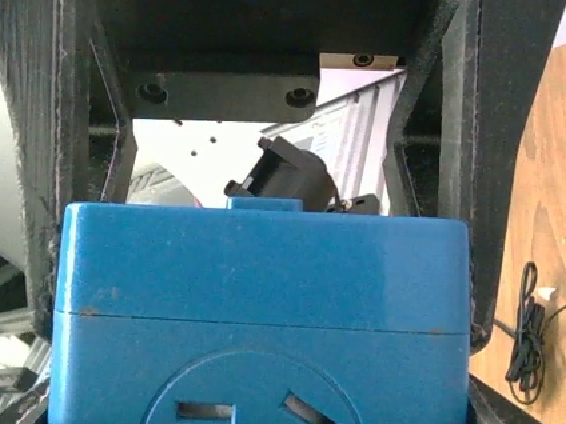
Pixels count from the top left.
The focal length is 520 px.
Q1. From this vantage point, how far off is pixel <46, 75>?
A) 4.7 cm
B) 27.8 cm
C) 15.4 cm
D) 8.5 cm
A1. D) 8.5 cm

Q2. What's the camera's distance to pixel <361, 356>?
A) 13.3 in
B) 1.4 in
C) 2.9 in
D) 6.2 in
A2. C) 2.9 in

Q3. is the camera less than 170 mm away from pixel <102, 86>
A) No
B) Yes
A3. B) Yes

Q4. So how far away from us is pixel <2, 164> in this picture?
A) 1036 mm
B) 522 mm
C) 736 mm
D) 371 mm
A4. A) 1036 mm

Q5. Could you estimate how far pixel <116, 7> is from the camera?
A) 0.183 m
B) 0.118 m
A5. B) 0.118 m

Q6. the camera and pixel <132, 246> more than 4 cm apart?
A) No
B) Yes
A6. B) Yes

